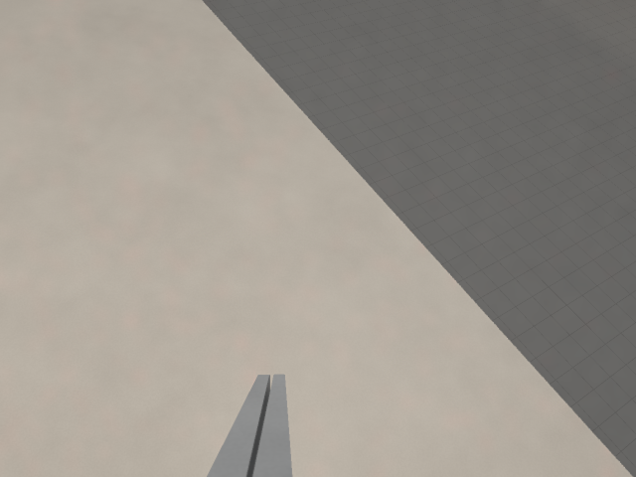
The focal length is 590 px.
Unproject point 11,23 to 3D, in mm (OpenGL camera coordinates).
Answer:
(-221, 155, -422)

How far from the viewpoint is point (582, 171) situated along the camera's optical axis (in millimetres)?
1393

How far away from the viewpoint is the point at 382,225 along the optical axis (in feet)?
1.155

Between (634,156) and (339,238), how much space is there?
4.523 feet

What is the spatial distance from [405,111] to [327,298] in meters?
1.194

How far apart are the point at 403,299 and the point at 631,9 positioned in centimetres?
211.0

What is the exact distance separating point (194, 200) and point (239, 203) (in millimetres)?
26

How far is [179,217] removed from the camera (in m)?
0.333

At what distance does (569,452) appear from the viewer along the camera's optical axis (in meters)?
0.278

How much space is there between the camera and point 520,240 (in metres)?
1.217

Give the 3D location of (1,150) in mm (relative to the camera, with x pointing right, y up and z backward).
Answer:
(-186, 52, -344)

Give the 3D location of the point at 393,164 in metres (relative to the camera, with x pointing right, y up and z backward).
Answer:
(0.167, 0.165, -1.308)

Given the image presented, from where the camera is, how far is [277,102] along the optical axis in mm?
410

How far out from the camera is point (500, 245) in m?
1.199

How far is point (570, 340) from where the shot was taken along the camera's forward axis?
107.6 centimetres

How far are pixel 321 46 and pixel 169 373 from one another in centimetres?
141.4

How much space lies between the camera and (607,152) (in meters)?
1.455

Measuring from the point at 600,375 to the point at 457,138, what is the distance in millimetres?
625
